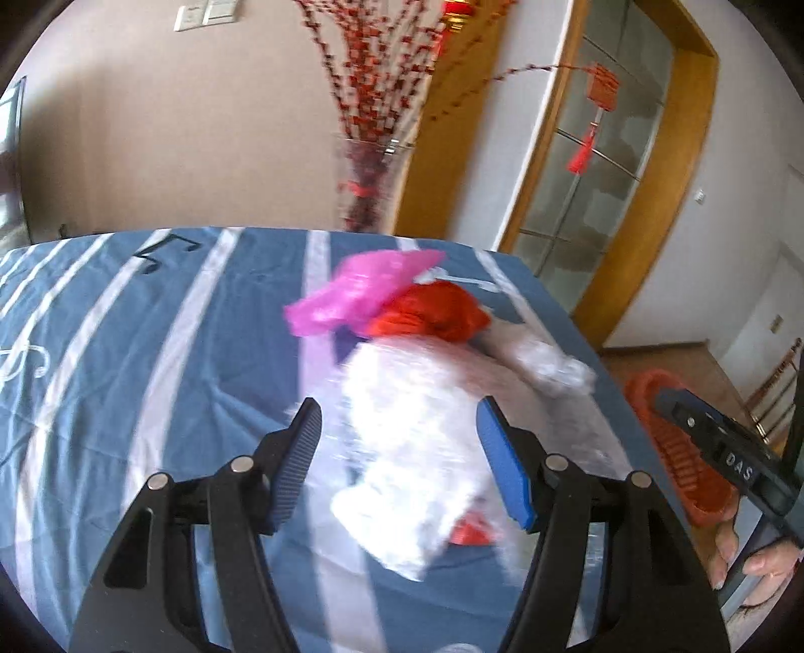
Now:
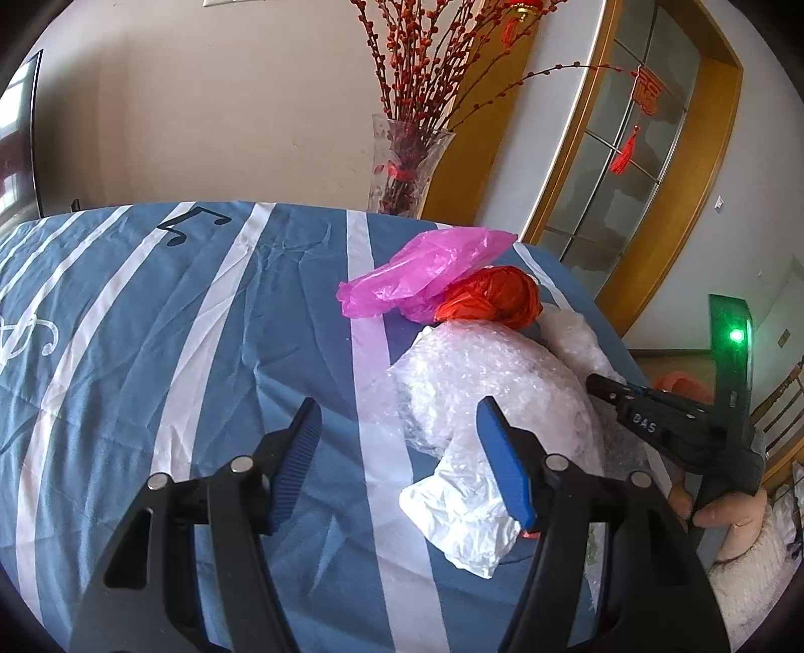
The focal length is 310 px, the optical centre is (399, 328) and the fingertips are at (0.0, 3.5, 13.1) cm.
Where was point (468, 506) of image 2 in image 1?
[396, 512]
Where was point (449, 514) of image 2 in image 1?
[377, 518]
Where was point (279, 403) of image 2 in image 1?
[232, 415]
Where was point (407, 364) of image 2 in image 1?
[346, 378]
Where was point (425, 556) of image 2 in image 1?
[357, 556]
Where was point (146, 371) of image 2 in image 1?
[123, 390]
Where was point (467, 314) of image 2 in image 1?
[398, 330]
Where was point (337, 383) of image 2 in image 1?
[285, 397]
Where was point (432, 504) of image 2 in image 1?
[362, 509]
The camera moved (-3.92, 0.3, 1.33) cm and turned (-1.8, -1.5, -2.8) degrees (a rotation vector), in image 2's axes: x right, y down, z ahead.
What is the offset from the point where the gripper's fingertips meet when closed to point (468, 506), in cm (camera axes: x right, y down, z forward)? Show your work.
Match in image 1: (396, 512)
Lens distortion: too large to triangulate
Depth by eye ≈ 13.3 cm
Right of the camera ≈ 3.4 cm
Down from the camera ≈ 8.9 cm
From the fingertips = (right, down, depth) − fingertips = (3.4, 8.9, 13.3) − (0.0, 3.5, 13.1) = (3.4, 5.4, 0.2) cm
Is that point where the fingertips would close? no
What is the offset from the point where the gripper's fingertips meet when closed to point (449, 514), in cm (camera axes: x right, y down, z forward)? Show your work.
Match in image 1: (377, 518)
Lens distortion: too large to triangulate
Depth by eye ≈ 13.3 cm
Right of the camera ≈ 2.5 cm
Down from the camera ≈ 9.3 cm
From the fingertips = (right, down, depth) − fingertips = (2.5, 9.3, 13.3) − (0.0, 3.5, 13.1) = (2.5, 5.8, 0.2) cm
Is that point where the fingertips would close? no
